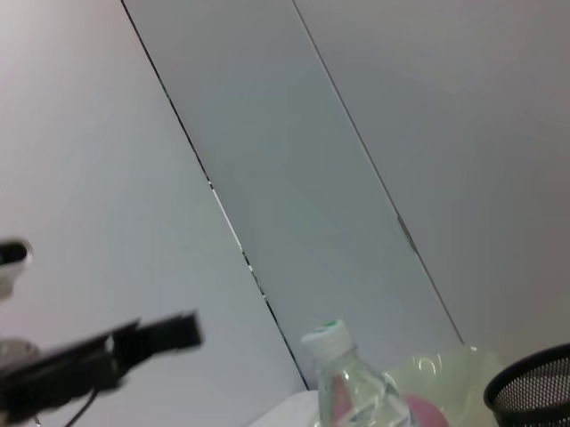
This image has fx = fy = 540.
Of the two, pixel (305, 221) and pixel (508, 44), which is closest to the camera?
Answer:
pixel (508, 44)
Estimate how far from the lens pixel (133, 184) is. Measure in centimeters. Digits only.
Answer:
91.2
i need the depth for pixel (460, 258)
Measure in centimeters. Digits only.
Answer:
59.3
